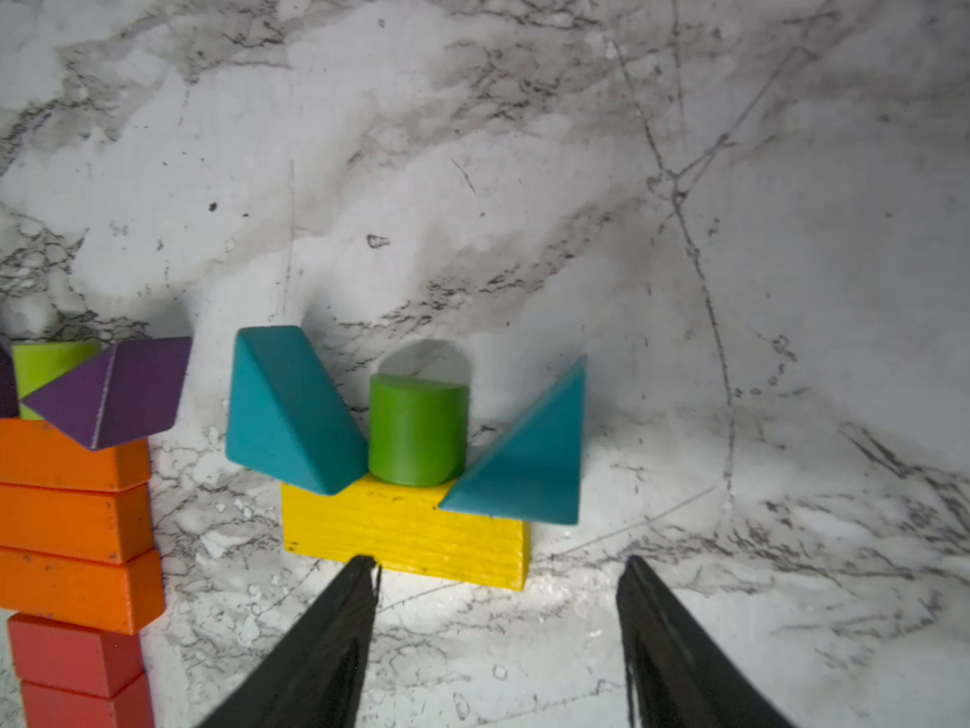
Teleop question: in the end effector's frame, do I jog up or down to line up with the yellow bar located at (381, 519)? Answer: down
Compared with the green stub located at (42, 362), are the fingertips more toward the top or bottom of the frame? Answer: bottom
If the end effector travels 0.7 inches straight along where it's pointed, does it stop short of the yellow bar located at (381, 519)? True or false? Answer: true
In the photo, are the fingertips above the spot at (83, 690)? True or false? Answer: true
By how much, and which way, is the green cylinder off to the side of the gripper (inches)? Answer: left 1.1
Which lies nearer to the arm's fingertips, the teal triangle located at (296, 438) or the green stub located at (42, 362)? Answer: teal triangle
